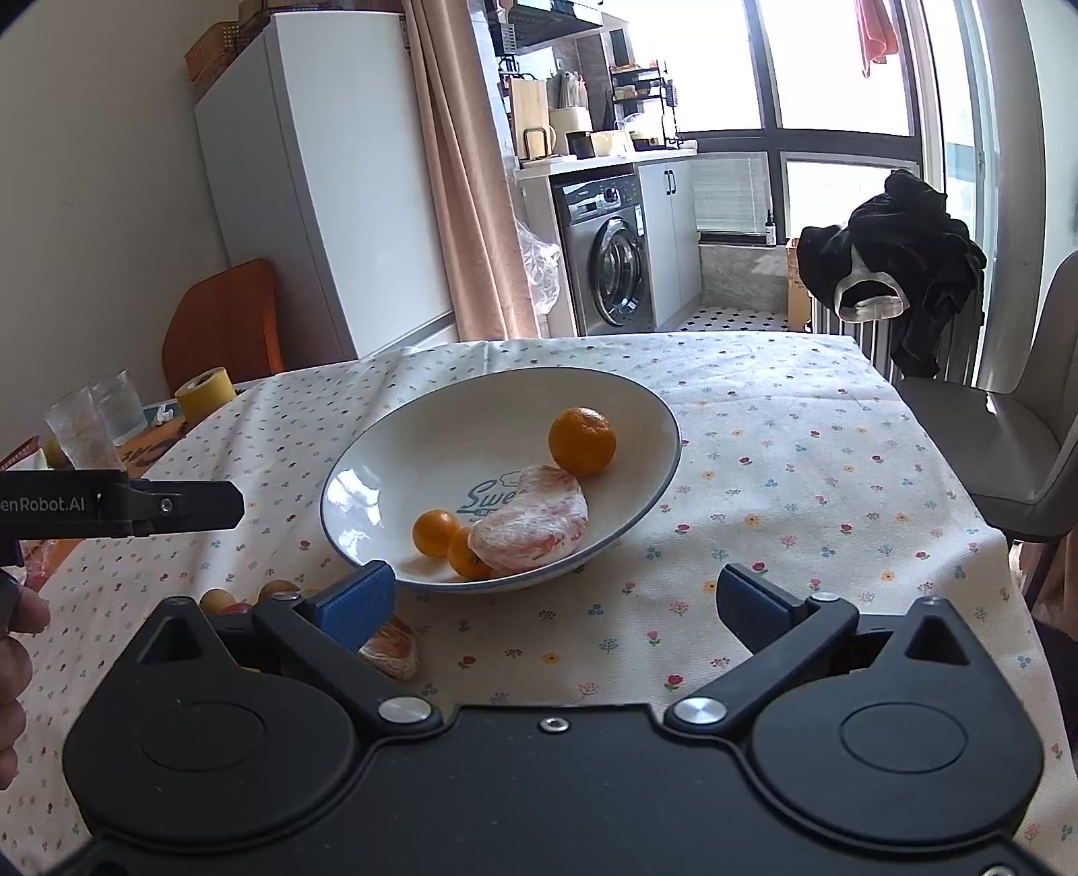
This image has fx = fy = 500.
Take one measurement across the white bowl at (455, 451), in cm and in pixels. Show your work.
Real size ≈ 19.6 cm
Opposite edges: (327, 534), (678, 429)
Apparent size = √((678 − 327)² + (534 − 429)²) = 366 px
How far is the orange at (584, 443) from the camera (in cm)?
29.7
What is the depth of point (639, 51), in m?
2.207
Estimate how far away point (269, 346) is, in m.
1.008
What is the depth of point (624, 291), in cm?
197.4
